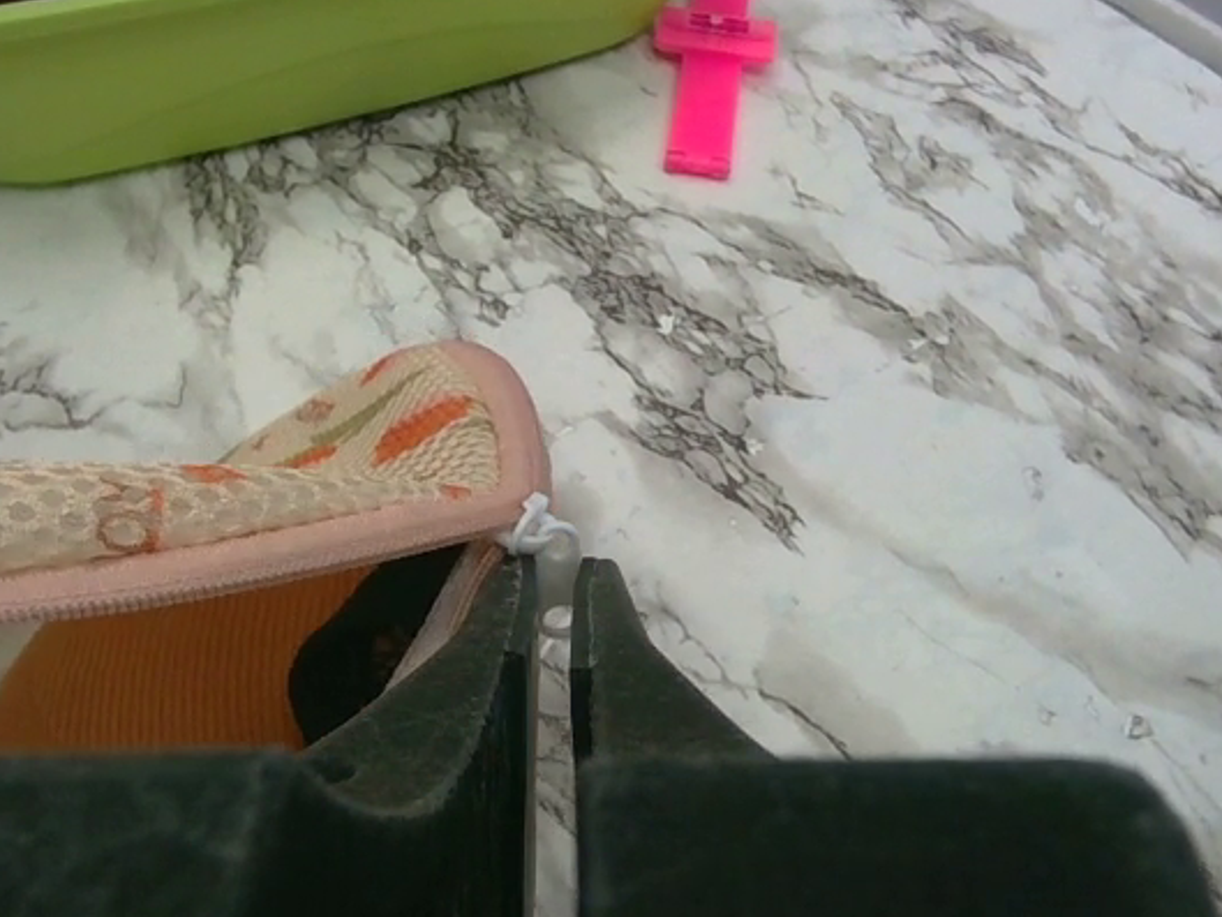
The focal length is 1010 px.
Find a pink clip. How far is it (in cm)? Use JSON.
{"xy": [710, 35], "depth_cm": 41.5}
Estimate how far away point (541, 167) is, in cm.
38.1
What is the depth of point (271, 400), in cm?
31.2
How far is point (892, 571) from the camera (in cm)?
29.1
